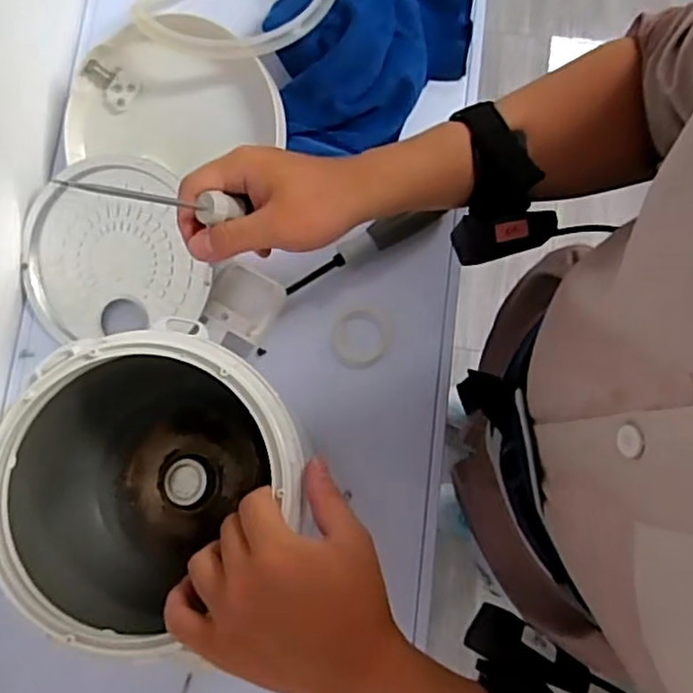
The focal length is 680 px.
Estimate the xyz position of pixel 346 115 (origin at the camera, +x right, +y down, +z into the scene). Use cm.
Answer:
(0.0, -21.6, 63.0)

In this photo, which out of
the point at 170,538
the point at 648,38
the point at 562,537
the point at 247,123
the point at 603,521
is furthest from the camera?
the point at 247,123

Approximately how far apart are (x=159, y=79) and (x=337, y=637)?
512mm

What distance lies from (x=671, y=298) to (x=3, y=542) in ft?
1.322

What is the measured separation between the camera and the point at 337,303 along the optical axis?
0.631 m

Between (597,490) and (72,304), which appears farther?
(72,304)

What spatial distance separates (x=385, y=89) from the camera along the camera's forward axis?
61.7 cm

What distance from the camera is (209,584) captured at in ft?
1.262

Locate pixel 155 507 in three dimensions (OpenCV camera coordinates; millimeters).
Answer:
(-149, 125, 531)

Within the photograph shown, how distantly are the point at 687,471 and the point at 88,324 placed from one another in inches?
20.84

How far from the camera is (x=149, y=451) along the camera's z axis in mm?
537

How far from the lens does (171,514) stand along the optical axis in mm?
527

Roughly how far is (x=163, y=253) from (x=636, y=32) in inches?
16.53

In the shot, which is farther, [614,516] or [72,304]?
[72,304]

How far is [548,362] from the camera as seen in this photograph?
1.316 feet

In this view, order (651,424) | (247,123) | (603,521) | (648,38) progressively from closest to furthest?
(651,424), (603,521), (648,38), (247,123)

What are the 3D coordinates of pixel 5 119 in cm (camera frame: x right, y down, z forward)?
(-37.0, -24.7, 74.1)

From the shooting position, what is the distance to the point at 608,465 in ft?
1.107

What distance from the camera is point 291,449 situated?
434mm

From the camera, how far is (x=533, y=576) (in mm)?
595

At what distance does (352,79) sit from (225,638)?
0.475 m

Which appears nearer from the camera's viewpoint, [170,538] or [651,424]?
[651,424]

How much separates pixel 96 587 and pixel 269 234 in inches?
11.57
